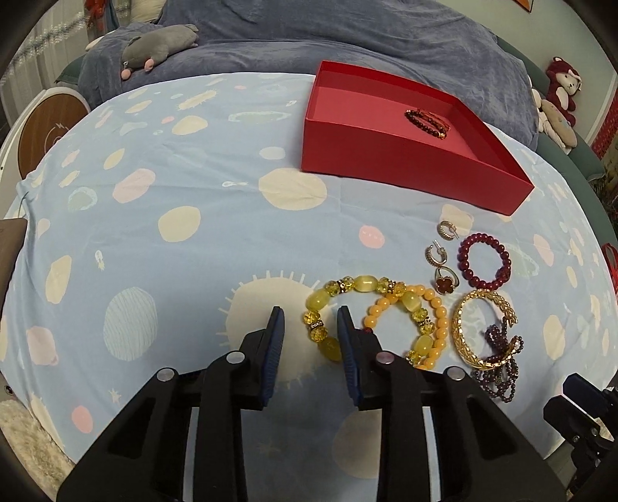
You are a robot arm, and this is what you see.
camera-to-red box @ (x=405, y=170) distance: 17.7 centimeters
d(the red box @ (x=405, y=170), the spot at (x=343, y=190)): 5.5 centimeters
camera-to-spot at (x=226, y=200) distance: 16.8 centimeters
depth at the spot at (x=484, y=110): 66.7 centimeters
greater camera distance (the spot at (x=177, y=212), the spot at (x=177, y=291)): the spot at (x=177, y=212)
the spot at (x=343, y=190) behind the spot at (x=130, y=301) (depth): 6.5 centimeters
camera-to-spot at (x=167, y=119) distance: 24.0 centimeters
